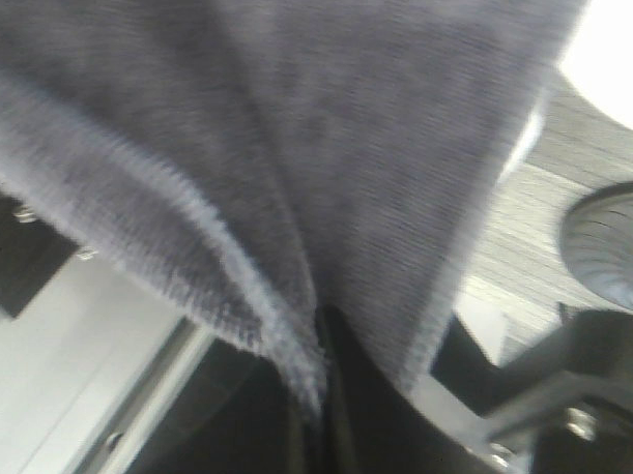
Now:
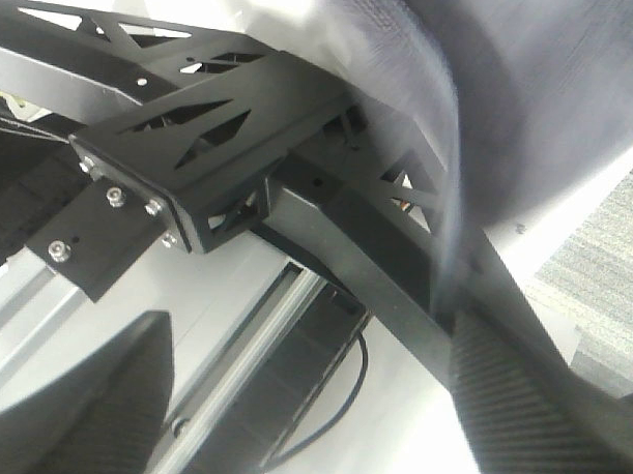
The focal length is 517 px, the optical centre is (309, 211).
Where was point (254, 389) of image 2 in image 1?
[185, 396]
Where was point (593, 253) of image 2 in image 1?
[510, 242]
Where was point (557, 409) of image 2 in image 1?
on the gripper
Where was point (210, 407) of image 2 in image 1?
[141, 418]
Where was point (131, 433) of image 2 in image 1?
on the gripper
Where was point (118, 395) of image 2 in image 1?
on the gripper
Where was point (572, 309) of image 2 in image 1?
[497, 297]
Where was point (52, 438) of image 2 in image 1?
on the gripper
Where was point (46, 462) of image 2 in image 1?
on the gripper
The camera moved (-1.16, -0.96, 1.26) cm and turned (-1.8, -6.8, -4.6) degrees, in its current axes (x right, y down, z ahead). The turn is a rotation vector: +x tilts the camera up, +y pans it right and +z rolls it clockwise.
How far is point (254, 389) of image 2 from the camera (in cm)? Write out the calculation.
In image 1: (185, 396)
Lens distortion: small
With the camera's turn undone = (185, 396) rotated by (1.8, 6.8, 4.6) degrees = (236, 366)
Shift in y = 366 - 389 = -23 px
Pixels from centre = 366 - 211 = 155 px
Depth = (focal length · move down - pixels from centre · move ahead) / shift = (517 · (-0.96) - 155 · 1.26) / (-23) = (-496.32 - 195.3) / (-23) = -691.62 / (-23) = 30.1 cm
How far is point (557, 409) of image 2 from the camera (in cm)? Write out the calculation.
In image 1: it moves with the camera, so can't triangulate
Depth by eye ≈ 7.7 cm
